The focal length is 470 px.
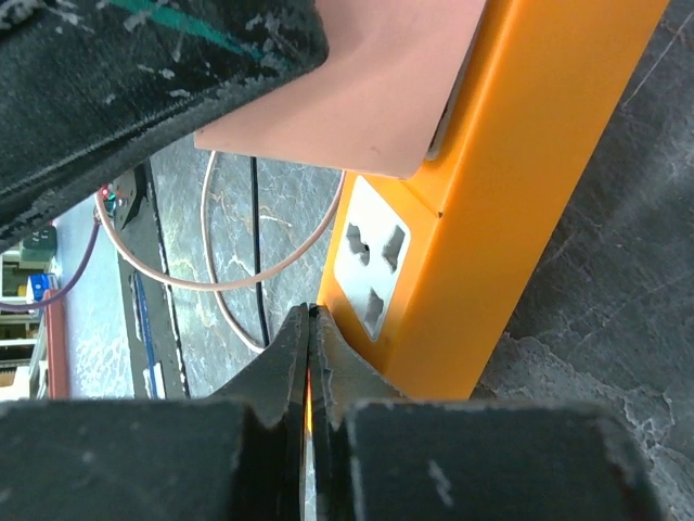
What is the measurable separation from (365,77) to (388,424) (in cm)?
5.8

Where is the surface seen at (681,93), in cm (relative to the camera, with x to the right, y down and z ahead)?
(7.8, -3.9, 11.5)

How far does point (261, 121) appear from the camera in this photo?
7.5 centimetres

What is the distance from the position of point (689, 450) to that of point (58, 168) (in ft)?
0.46

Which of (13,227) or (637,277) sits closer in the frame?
(13,227)

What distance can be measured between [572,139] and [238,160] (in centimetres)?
23.1

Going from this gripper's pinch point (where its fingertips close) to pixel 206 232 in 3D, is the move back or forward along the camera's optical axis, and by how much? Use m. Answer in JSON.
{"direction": "forward", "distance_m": 0.169}

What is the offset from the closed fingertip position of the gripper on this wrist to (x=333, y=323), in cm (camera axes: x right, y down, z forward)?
(0.8, -0.1, -2.6)

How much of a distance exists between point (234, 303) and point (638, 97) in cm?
22.7

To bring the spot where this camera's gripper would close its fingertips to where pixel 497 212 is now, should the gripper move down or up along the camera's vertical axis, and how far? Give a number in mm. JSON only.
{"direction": "up", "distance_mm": 27}

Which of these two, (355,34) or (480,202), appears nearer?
(355,34)

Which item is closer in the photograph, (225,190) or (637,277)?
(637,277)

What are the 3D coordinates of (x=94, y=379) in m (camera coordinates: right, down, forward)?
(-0.314, 0.148, 0.560)

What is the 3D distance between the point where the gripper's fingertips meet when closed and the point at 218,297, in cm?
16.7

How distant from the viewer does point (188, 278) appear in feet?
1.14

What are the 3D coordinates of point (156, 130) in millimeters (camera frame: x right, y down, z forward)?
(-28, -19, 68)

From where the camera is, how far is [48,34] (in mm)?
58

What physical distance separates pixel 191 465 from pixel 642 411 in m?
0.12

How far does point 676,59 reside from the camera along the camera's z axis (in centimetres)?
11.6

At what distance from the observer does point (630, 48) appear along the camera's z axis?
0.09 meters

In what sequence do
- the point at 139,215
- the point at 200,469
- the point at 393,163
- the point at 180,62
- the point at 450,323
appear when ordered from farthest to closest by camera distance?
the point at 139,215 > the point at 450,323 > the point at 393,163 > the point at 180,62 > the point at 200,469

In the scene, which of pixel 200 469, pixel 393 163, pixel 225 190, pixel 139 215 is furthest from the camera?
pixel 139 215

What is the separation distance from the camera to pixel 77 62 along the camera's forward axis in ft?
0.20

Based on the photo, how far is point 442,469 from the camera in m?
0.03

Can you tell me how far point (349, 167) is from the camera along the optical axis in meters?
0.09

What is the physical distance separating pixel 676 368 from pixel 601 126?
0.202 feet

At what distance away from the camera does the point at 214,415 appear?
0.107 feet
